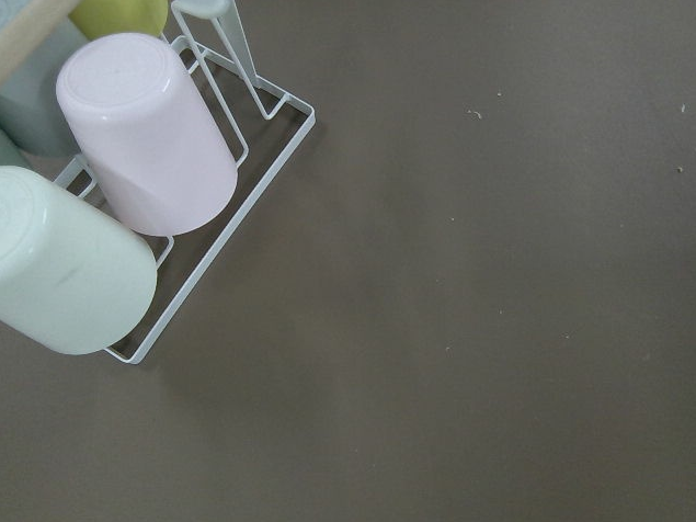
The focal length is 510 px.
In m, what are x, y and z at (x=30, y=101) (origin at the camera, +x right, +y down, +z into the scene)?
(-0.161, -0.081, 0.257)

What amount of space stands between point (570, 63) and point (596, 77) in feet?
0.078

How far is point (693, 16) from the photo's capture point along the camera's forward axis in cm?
42.9

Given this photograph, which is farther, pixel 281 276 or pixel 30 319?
pixel 281 276

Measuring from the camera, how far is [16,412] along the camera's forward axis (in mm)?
334

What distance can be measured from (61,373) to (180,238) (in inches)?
4.69

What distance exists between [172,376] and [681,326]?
35.1 centimetres

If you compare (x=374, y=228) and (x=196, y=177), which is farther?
(x=374, y=228)

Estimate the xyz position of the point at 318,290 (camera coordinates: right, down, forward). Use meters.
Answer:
(-0.021, 0.021, 0.359)

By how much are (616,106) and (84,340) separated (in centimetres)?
40.8

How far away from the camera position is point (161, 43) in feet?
0.766

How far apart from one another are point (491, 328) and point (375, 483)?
0.128m

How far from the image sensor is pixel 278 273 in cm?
36.3

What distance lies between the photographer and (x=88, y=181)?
1.246 feet

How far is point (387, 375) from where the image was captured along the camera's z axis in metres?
0.343

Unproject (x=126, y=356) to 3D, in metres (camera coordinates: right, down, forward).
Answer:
(-0.150, 0.065, 0.344)

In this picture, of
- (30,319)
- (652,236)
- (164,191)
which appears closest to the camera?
(30,319)

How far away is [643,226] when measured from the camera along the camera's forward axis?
374mm

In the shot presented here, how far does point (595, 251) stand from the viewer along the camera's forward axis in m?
0.368

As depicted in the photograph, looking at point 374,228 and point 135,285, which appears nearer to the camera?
point 135,285

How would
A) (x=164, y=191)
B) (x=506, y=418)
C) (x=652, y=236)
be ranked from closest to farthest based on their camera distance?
(x=164, y=191)
(x=506, y=418)
(x=652, y=236)

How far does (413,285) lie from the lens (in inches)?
14.19

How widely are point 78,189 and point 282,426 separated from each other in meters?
0.229
